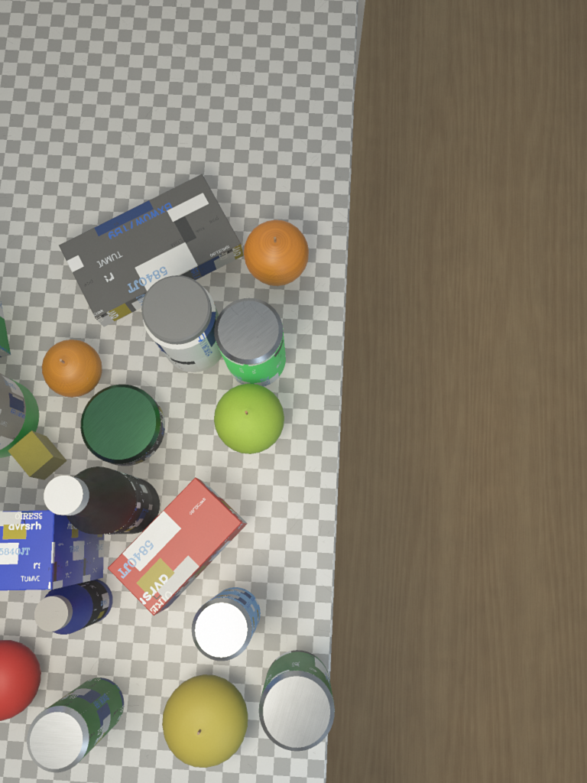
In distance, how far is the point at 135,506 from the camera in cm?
67.7

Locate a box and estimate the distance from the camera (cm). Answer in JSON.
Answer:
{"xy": [46, 551], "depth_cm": 62.2}

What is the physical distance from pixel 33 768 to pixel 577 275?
4.244 ft

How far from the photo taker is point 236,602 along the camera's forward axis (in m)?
0.64

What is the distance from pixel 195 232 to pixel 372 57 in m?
1.01

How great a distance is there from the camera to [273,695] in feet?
2.09

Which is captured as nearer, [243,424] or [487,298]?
[243,424]

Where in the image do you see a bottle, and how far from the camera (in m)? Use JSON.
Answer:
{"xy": [103, 501], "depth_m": 0.617}

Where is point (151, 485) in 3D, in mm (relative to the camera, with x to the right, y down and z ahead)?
(-152, 101, 787)

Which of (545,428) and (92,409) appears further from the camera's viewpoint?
(545,428)

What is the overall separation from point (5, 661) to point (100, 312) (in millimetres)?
362

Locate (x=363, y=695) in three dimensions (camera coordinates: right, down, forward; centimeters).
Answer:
(12.9, 56.1, 135.7)

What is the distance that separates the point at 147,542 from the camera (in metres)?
0.71

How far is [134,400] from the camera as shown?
0.78 m

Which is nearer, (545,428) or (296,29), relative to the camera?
(296,29)

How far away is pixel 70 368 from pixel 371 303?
0.85m

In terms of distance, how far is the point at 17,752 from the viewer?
746 millimetres

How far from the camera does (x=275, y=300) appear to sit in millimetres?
832

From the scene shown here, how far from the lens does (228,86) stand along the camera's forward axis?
0.88m
